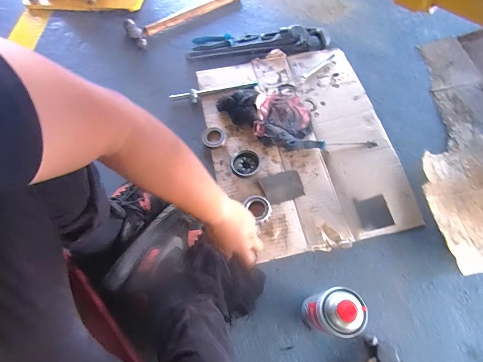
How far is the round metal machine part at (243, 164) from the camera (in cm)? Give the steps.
Endpoints: (230, 164), (259, 164)
Physical size ≈ 7.1 cm
Size in the image = 259 - 230 = 29 px
Focal length ≈ 290 px
Depth = focal length * physical size / size in the image = 290 * 7.1 / 29 = 71.0 cm
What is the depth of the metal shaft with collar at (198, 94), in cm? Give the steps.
Endpoints: (168, 97), (256, 85)
Physical size ≈ 24.9 cm
Size in the image = sqrt((256 - 168)^2 + (97 - 85)^2) = 89 px
Depth = focal length * physical size / size in the image = 290 * 24.9 / 89 = 81.1 cm
